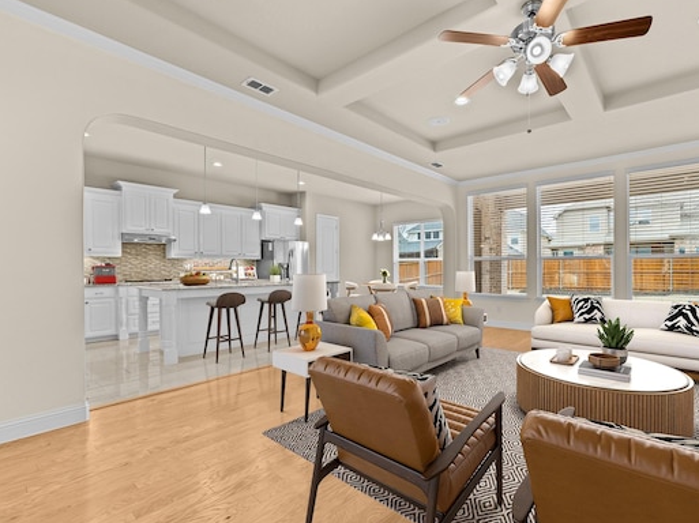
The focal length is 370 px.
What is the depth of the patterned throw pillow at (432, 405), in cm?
153.7
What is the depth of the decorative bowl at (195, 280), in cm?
493.0
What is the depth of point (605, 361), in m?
2.812
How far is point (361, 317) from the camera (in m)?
3.586
